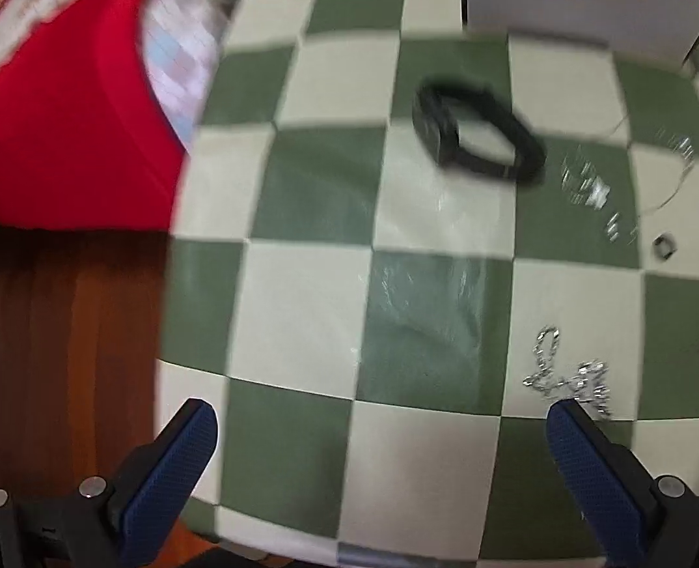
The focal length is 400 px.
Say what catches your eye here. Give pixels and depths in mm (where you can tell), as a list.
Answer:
- small dark ring [664,247]
- red cover [38,58]
- green-and-cream checkered table [311,312]: 211 mm
- black band [475,135]

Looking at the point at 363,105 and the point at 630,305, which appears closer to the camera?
the point at 630,305

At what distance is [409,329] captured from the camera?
0.197 metres

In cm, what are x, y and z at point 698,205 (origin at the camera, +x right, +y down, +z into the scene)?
(20.7, -4.8, 16.7)

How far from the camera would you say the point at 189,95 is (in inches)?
12.76

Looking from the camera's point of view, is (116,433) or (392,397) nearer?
(392,397)

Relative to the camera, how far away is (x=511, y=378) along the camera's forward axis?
180 millimetres

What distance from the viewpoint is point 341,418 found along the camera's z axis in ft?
0.644

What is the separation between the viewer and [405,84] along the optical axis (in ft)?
0.746

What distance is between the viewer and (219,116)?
0.257 meters

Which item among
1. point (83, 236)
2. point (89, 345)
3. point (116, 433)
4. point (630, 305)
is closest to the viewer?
point (630, 305)

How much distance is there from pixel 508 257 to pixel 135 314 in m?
0.800

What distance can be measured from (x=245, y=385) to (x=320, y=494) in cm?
7.2

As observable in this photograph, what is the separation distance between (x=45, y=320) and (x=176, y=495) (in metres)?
1.110

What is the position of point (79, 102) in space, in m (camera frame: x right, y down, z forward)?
(-0.286, -0.186, 0.314)

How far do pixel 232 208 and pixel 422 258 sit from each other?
0.120m

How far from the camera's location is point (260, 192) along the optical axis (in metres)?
0.234

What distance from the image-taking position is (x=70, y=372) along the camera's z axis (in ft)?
2.613
